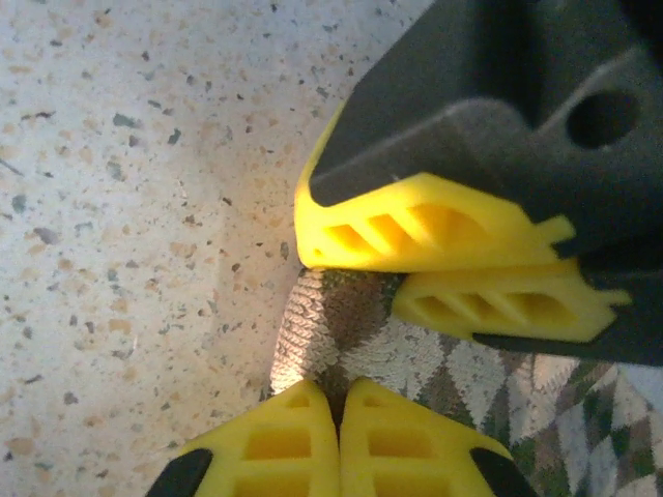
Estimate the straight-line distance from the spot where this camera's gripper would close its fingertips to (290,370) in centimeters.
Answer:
1.4

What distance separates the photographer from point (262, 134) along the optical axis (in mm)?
107

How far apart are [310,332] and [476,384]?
6.4 centimetres

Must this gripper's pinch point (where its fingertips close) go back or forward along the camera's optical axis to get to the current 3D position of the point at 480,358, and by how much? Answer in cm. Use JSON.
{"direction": "forward", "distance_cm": 3.5}

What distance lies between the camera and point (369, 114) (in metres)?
0.061

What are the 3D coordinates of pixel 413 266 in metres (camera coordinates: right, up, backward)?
(0.014, -0.002, -0.072)

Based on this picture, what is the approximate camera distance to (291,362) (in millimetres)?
95

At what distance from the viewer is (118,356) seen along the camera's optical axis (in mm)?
86

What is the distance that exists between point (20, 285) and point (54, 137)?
0.031 metres

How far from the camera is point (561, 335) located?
0.065 m

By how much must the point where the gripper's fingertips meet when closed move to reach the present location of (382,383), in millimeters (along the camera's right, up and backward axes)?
(11, 1, -12)

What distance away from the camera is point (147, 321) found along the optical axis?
0.089m

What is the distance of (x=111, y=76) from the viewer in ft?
0.290

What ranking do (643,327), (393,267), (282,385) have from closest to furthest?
(643,327)
(393,267)
(282,385)

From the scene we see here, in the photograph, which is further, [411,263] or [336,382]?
[336,382]

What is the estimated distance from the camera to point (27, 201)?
0.260ft

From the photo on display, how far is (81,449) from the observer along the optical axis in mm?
82

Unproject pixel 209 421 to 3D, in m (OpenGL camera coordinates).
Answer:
(-0.029, -0.040, -0.095)

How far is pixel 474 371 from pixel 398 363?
33mm

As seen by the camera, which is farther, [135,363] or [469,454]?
[135,363]

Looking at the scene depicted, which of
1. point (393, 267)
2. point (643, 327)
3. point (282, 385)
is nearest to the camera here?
point (643, 327)

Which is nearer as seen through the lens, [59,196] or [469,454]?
[469,454]

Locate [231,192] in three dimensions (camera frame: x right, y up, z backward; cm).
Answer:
(-2.5, 1.5, -10.1)

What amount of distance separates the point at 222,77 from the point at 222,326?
2.45 inches

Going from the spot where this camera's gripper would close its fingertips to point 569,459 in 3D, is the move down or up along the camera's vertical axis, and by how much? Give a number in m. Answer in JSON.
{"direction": "down", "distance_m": 0.039}

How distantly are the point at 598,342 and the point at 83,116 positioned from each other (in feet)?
0.346

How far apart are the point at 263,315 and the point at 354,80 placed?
0.248ft
